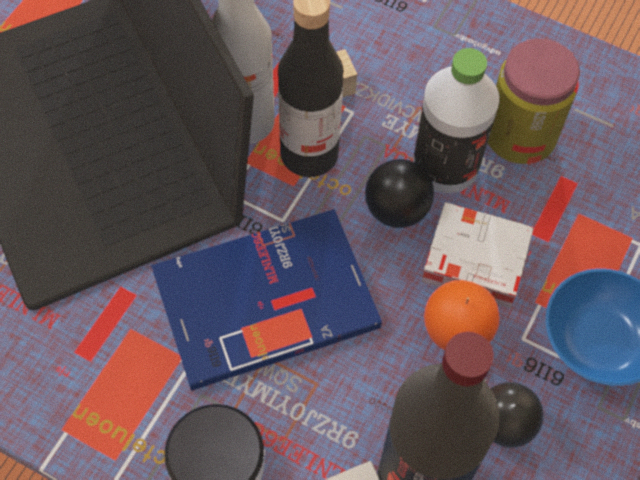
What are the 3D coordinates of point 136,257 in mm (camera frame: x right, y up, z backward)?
(-175, -17, -1001)

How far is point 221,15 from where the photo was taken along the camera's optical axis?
929 millimetres

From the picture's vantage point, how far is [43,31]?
112.5 cm

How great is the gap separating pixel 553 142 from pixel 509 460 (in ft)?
1.053

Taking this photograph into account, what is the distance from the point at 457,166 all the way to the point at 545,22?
9.93 inches

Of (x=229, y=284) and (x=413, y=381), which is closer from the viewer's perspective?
(x=413, y=381)

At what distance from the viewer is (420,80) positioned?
1118 mm

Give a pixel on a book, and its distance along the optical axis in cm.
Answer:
(264,298), 98.0 cm

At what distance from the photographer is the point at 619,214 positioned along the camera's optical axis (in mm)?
1046

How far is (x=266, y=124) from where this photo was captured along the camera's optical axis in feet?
3.488

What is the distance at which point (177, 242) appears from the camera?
3.312ft

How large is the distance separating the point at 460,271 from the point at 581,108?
253mm

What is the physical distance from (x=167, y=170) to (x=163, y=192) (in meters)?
0.025

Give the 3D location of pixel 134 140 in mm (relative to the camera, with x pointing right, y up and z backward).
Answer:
(-187, 100, -1061)

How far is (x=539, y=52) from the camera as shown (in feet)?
3.252

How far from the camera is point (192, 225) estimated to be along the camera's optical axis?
1018 millimetres

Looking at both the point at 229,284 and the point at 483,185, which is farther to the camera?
the point at 483,185

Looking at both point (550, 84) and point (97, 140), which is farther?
point (97, 140)

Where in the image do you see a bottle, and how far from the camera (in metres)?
(310, 93), 0.935 metres
